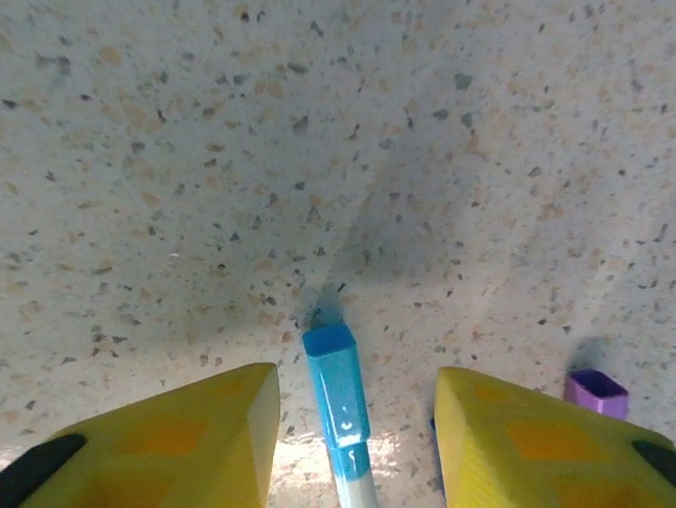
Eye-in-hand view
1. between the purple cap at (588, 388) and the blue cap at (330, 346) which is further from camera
The purple cap.
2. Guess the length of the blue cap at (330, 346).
Approximately 1.4 inches.
